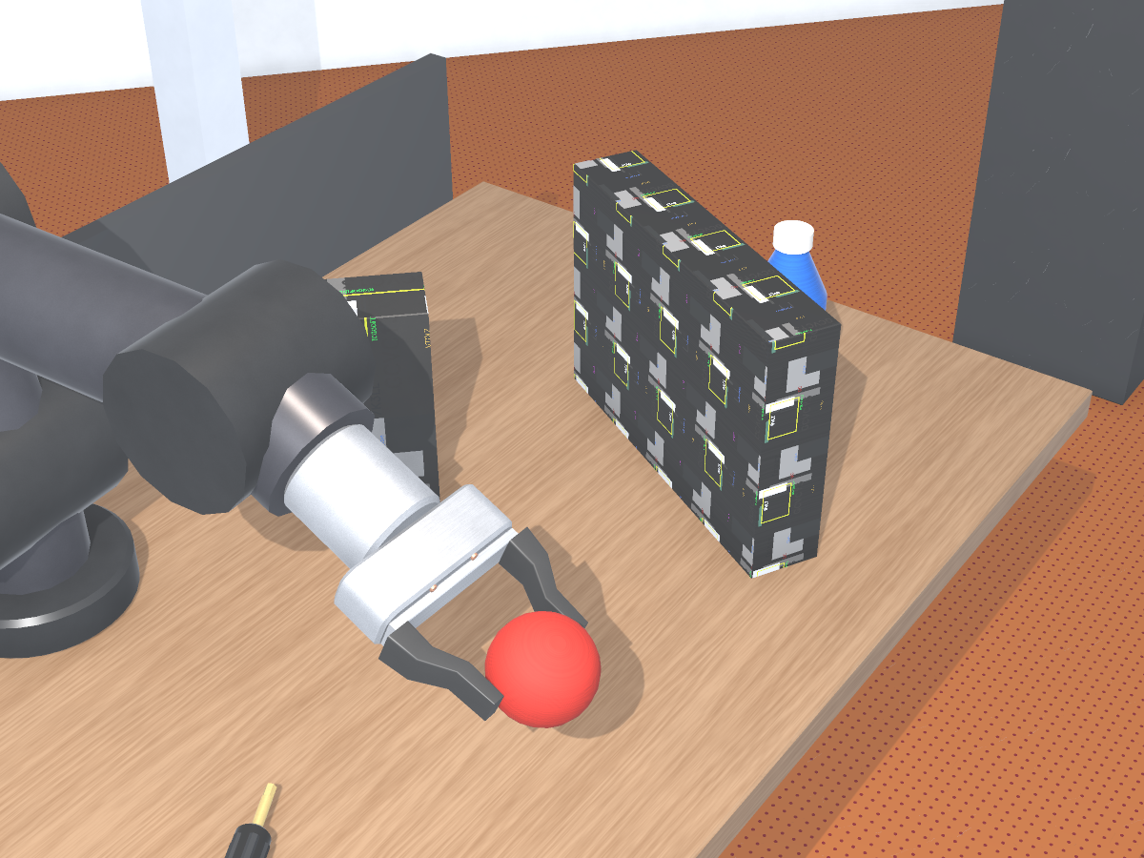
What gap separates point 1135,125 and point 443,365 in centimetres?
143.3

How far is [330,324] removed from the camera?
0.98 metres

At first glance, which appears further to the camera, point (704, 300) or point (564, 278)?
point (564, 278)

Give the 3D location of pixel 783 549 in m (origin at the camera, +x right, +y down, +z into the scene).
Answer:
(0.153, 0.087, 1.213)

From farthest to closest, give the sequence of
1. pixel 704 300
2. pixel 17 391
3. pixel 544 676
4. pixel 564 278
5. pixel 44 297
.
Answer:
1. pixel 564 278
2. pixel 704 300
3. pixel 17 391
4. pixel 44 297
5. pixel 544 676

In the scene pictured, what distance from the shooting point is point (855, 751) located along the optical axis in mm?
2087

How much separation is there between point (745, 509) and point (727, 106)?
256.7 centimetres

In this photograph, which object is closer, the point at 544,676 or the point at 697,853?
the point at 544,676

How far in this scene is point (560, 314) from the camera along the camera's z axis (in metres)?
1.51

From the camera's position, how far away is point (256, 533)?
126.0cm

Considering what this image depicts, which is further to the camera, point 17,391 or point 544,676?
point 17,391

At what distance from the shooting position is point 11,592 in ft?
3.77

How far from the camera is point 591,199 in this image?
4.258ft

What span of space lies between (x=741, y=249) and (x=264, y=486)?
418 mm

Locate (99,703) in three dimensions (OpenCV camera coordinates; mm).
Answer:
(-314, 182, 1114)

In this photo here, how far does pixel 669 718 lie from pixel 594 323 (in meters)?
0.38

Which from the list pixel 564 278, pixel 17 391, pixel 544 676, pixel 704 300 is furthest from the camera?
pixel 564 278

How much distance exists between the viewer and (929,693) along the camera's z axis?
2170 millimetres

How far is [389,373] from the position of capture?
3.976ft

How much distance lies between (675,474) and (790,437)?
155mm

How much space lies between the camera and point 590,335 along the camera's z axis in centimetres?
137.0

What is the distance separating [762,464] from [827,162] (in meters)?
2.36

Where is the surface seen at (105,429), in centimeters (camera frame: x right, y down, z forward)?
(-31.6, 0.0, 113.7)
